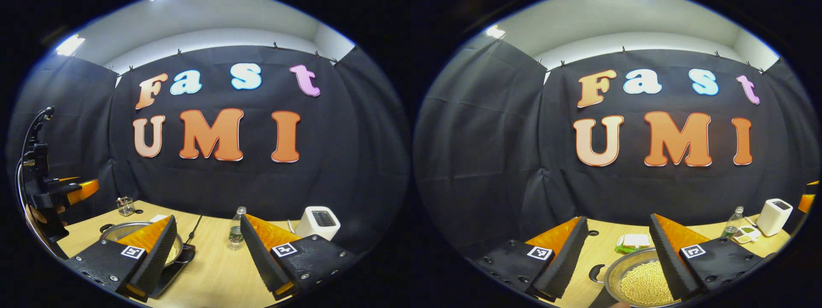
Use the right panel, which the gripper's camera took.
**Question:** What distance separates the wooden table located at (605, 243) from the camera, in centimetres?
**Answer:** 46.8cm.

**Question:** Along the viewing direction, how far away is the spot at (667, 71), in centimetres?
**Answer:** 62.1cm.

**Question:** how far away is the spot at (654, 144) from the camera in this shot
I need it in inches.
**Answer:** 25.5in.

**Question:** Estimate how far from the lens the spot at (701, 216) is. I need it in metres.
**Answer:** 0.576m.

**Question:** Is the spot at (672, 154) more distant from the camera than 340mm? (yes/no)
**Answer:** Yes.

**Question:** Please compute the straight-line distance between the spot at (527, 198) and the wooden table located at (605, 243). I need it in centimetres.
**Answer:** 50.6cm.

